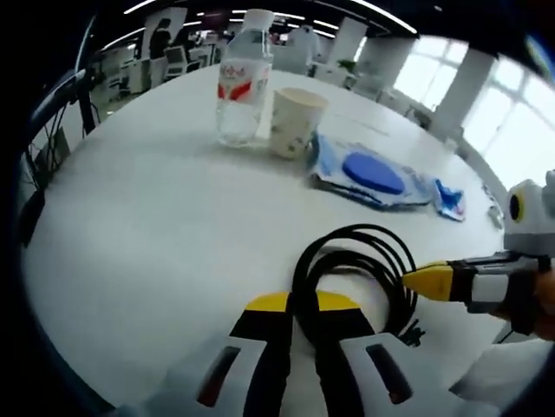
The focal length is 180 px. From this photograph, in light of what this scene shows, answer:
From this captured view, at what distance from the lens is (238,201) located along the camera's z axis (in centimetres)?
16.7

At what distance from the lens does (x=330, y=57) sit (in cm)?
357.0

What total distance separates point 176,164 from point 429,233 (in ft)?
1.158

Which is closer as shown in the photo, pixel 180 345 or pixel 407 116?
pixel 180 345

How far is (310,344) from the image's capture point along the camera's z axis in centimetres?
10.6

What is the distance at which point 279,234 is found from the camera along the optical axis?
0.158 metres

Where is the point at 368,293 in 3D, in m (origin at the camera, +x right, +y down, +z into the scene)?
(0.064, 0.069, 0.142)

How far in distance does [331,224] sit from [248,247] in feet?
0.276

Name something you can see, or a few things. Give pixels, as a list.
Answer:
- coiled black cable (351, 265)
- water bottle (242, 80)

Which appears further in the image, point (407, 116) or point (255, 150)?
point (407, 116)

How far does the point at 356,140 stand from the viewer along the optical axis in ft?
1.110

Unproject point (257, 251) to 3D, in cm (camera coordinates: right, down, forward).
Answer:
(-3.0, 3.0, 14.2)

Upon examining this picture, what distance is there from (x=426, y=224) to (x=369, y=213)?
11.7cm

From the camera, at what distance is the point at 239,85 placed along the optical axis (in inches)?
6.03

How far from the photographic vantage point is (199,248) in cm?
12.9

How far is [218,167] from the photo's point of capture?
189 millimetres

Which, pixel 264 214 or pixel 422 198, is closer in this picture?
pixel 264 214

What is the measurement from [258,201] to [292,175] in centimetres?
5.9
